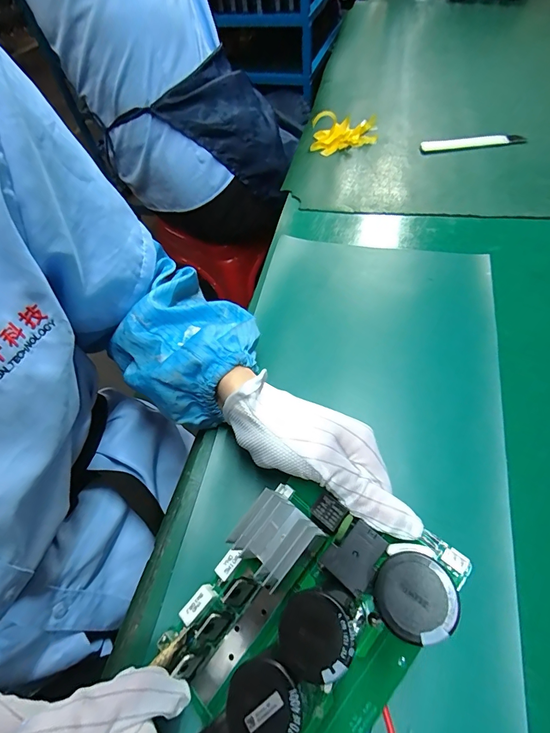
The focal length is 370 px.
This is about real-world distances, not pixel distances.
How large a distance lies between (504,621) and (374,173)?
494 mm

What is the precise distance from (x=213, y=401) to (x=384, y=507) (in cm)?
13.8

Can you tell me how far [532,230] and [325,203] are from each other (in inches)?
9.47

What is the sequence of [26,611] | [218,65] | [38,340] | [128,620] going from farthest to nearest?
[218,65]
[26,611]
[128,620]
[38,340]

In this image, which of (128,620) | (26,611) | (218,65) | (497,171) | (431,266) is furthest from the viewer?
(218,65)

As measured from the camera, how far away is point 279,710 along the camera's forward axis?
0.155m

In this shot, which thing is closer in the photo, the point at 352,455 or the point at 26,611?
the point at 352,455

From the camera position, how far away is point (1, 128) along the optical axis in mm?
177

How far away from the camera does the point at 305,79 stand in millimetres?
982

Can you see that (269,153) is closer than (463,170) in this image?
No

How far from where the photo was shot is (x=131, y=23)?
21.82 inches

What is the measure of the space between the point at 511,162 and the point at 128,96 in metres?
0.608

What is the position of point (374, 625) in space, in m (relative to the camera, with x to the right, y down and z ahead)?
(0.053, 0.139, 0.198)

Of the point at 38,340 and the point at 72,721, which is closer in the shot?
the point at 72,721

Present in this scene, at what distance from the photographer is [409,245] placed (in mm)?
419

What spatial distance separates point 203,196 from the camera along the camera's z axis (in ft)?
2.383

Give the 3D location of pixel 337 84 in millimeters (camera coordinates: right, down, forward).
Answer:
(127, -569, 744)

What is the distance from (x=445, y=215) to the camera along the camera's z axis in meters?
0.440

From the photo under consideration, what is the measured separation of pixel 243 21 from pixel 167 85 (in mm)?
656

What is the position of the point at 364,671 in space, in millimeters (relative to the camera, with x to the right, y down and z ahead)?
(47, 159, 192)

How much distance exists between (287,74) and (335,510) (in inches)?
47.08

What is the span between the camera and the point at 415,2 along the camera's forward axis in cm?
89.9

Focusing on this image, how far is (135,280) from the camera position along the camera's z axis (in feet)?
1.018
